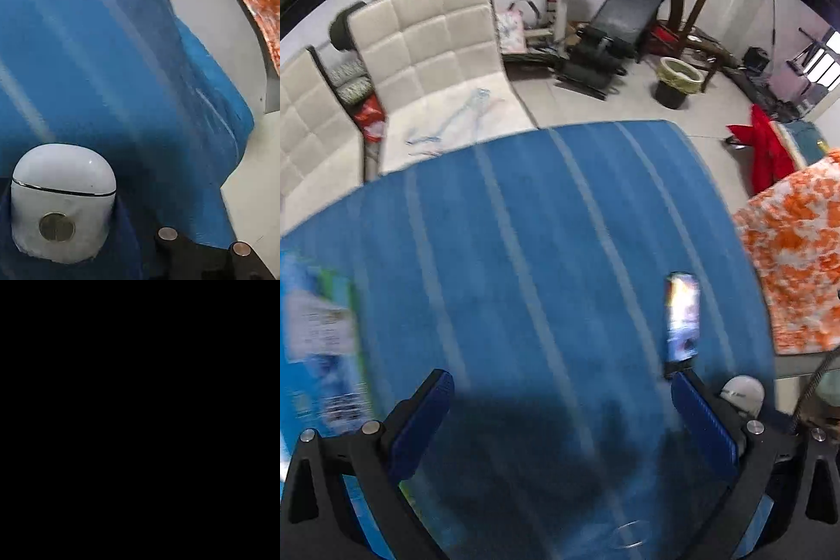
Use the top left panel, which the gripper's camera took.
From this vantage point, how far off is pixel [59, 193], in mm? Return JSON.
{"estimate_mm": 96}
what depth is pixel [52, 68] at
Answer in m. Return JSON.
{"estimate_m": 0.114}
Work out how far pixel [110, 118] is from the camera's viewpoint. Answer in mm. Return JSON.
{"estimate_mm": 123}
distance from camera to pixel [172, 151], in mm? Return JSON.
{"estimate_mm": 132}
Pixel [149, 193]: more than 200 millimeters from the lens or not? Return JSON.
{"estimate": false}
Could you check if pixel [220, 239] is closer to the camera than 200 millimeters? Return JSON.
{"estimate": true}
